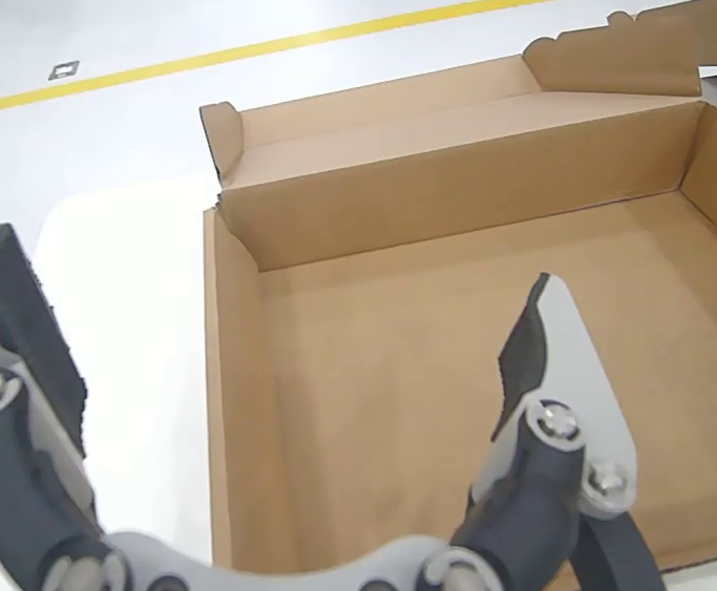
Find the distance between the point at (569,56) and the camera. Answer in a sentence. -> The camera depth at the point at (569,56) is 462 millimeters.
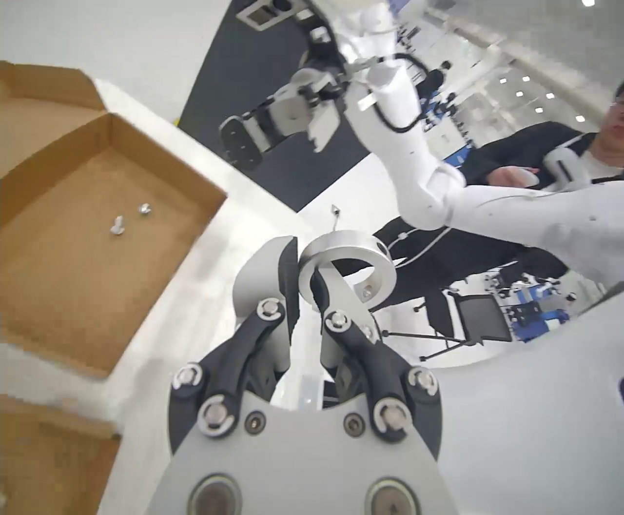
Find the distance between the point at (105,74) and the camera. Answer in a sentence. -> The camera depth at the point at (105,74) is 1215 millimeters.
